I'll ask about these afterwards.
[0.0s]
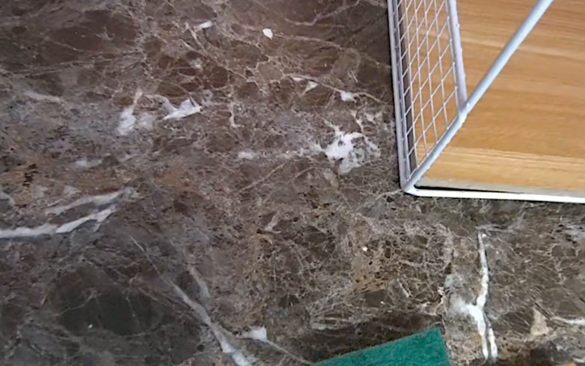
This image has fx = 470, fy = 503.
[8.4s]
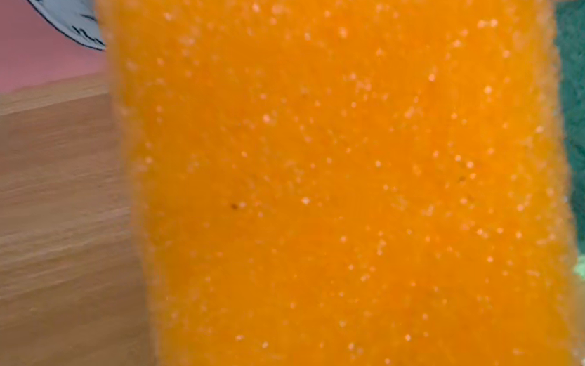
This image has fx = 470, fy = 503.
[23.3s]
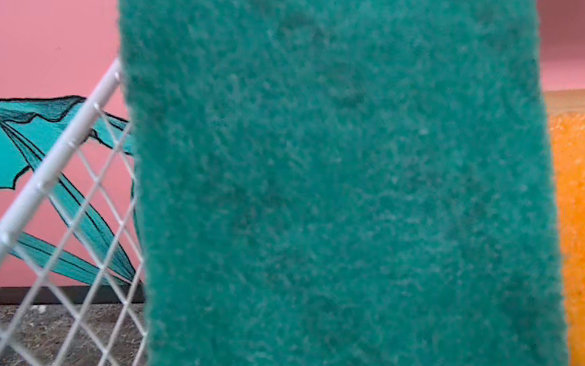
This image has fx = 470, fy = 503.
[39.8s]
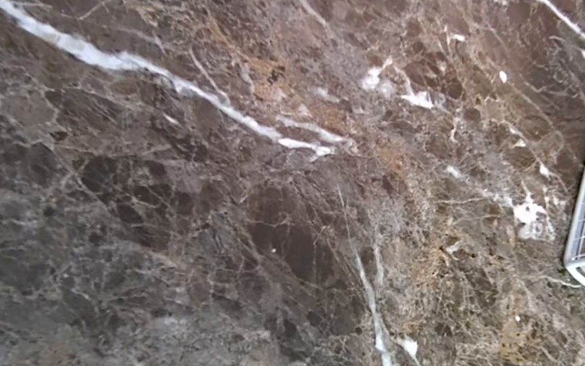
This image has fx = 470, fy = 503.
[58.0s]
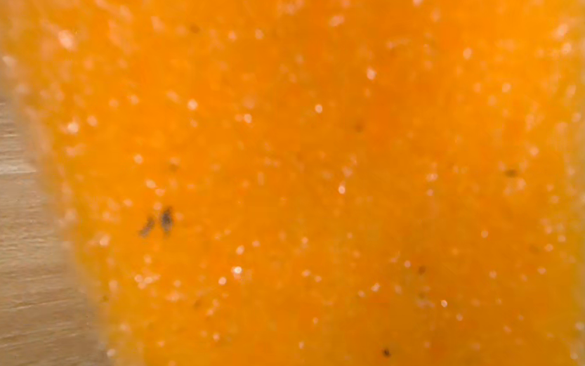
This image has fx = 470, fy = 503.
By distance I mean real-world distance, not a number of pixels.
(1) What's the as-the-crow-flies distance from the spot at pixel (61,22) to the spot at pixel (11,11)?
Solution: 0.5 cm
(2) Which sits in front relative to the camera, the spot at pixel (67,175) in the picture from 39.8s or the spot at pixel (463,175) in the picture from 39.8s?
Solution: the spot at pixel (67,175) in the picture from 39.8s
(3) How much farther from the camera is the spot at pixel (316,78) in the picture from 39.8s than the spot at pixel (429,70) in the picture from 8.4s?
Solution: 16.7 cm
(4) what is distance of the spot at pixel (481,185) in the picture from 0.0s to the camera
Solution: 27.1 cm
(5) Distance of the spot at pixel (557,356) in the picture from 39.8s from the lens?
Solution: 23.7 cm
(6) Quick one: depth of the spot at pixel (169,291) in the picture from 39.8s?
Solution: 18.6 cm
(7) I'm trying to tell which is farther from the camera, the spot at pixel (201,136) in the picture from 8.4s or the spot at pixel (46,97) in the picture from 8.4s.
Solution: the spot at pixel (46,97) in the picture from 8.4s
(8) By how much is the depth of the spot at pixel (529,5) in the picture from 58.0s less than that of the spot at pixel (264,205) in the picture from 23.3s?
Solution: 2.3 cm
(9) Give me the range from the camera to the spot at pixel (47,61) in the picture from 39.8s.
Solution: 20.0 cm
